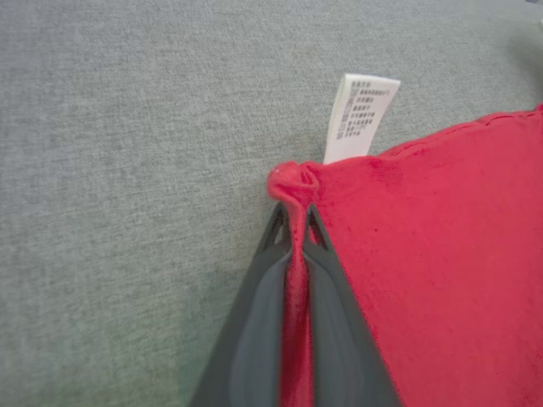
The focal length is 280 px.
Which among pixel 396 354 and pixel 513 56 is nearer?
pixel 396 354

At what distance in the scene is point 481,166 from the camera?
137mm

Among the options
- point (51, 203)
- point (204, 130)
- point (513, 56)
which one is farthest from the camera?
point (513, 56)

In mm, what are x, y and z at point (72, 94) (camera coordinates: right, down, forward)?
(-78, -43, 108)

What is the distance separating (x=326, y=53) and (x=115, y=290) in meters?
0.147

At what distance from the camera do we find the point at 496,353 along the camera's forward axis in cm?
10.3

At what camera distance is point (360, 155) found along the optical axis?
0.115 metres

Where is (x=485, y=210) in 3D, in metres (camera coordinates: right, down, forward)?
(0.104, 0.004, 0.126)

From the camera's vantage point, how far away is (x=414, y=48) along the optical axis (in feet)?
0.547

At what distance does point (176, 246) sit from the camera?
9.7cm

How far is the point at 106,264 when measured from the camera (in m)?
0.091

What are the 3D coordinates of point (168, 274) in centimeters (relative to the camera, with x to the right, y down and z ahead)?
(-3.4, 2.3, 9.4)

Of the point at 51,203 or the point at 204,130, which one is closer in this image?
the point at 51,203

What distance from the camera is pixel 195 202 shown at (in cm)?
10.3

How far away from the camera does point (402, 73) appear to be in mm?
154

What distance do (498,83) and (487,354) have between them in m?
0.174

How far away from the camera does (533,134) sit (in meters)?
0.156

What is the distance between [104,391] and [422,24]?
258mm

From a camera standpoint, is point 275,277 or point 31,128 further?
point 31,128

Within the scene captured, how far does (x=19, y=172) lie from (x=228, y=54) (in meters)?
0.097

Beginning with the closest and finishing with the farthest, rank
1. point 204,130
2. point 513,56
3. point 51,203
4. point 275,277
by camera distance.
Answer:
point 275,277
point 51,203
point 204,130
point 513,56

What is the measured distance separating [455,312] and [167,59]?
0.534ft

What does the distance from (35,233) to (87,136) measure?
38 mm
